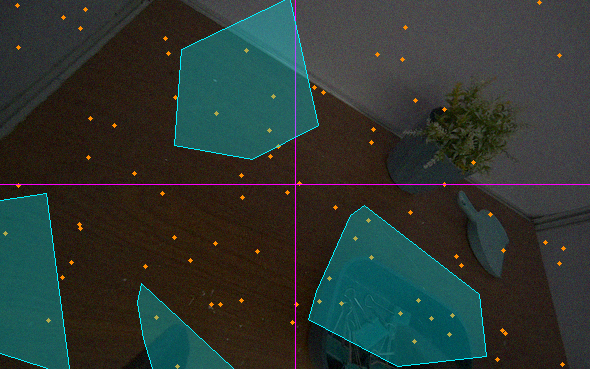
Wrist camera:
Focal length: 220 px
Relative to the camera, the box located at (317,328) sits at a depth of 0.281m.
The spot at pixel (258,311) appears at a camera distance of 0.295m.
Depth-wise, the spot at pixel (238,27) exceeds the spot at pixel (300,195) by 0.102m.
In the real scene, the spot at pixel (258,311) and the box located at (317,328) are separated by 0.081m, point to point.
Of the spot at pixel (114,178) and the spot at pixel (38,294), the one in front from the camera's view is the spot at pixel (38,294).
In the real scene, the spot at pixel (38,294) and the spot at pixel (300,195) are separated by 0.337m, point to point.
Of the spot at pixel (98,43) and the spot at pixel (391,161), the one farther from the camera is the spot at pixel (391,161).
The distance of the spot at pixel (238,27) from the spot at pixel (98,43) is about 0.256m.
